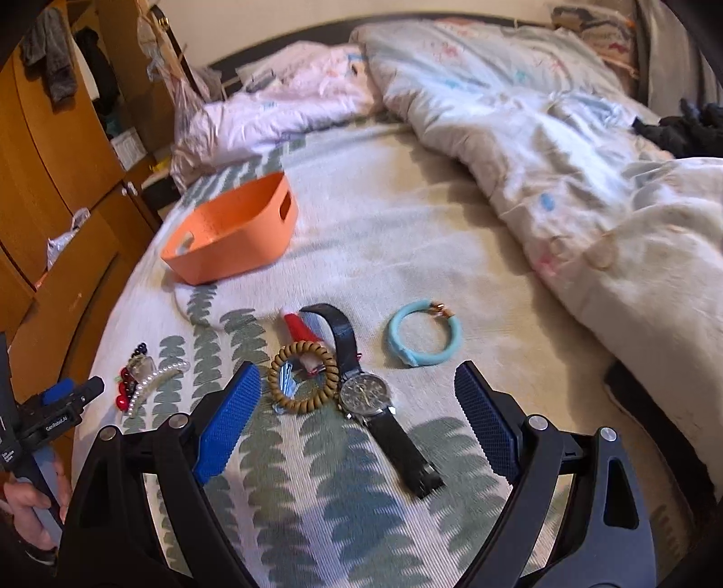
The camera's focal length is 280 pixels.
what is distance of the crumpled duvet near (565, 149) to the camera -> ~9.0 inches
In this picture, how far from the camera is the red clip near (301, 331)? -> ~8.9 inches
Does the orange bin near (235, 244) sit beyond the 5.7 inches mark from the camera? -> yes
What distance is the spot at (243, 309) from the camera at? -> ~11.3 inches
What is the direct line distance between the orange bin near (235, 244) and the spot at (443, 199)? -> ~10.4 inches
